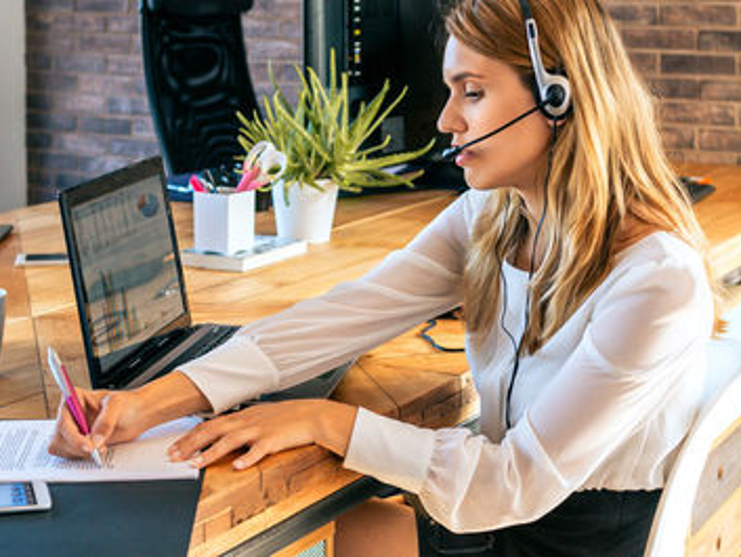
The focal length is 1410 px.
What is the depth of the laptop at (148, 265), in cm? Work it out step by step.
Edges: (118, 168), (328, 398)
True size ≈ 38.0 cm
Size in pixels = √((328 - 118)² + (398 - 168)²) = 311 px
Depth = focal length · true size / size in pixels = 1410 · 38.0 / 311 = 172.3 cm
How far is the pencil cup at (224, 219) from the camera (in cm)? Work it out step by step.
Edges: (225, 191), (225, 256)
True size ≈ 11.0 cm
Size in pixels = 256 - 191 = 65 px
Depth = focal length · true size / size in pixels = 1410 · 11.0 / 65 = 238.6 cm
